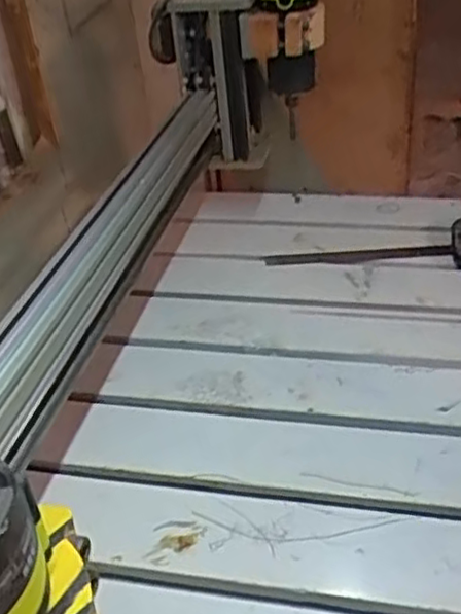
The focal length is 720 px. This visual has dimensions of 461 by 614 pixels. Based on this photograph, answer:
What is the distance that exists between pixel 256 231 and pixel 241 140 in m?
0.13

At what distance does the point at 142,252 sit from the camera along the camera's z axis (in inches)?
28.99

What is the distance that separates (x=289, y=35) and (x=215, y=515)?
0.56m

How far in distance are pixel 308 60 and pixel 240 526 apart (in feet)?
1.93

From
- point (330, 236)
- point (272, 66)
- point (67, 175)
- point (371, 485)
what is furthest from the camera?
point (67, 175)

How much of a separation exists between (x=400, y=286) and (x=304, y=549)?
412mm

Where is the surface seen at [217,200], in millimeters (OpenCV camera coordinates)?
(-20, -165, 1120)

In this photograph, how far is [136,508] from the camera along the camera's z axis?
2.162 ft

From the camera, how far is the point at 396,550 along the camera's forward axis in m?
0.60

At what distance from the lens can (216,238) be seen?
3.458 ft

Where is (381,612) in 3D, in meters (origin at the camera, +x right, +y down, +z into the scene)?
(0.117, 0.236, 0.559)

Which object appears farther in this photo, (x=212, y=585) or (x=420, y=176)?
(x=420, y=176)

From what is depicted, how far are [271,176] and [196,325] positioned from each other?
0.34 metres

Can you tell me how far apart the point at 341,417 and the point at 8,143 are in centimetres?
81.6

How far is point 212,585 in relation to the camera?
592 millimetres

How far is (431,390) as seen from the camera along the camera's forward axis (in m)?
0.75

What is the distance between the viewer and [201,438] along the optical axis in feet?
2.42

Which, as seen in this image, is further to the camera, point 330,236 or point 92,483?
point 330,236

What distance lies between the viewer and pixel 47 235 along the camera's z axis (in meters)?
1.21

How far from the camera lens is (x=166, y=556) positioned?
616mm

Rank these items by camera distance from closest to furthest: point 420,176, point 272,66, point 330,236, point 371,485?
point 371,485, point 272,66, point 330,236, point 420,176

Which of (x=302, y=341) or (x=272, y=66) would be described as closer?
(x=302, y=341)

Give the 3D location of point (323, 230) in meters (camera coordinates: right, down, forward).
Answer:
(0.135, -0.111, 1.050)
